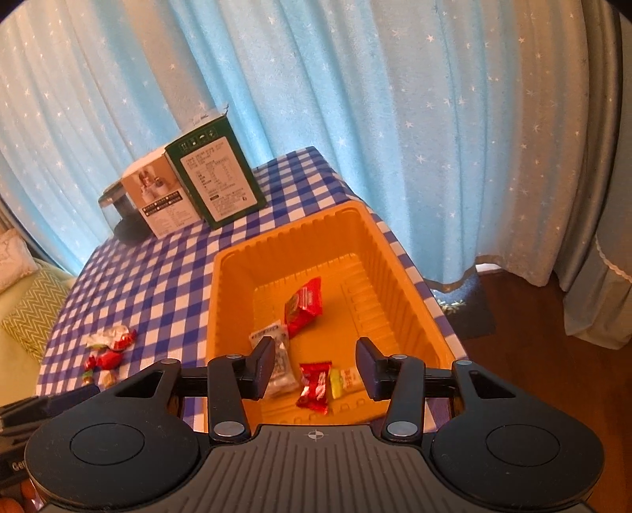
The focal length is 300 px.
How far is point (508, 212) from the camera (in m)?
0.94
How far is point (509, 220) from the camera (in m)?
0.96
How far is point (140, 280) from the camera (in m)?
0.54
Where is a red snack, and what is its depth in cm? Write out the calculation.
Position in the image: (303, 305)
Endpoints: (294, 294), (313, 318)
Apparent span = sqrt((313 - 294)^2 + (318 - 294)^2) = 31 px
True span ≈ 3.4 cm
Distance from the camera = focal length * true span / apparent span = 300 * 3.4 / 31 = 32.9 cm
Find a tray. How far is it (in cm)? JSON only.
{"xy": [371, 298], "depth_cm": 34.6}
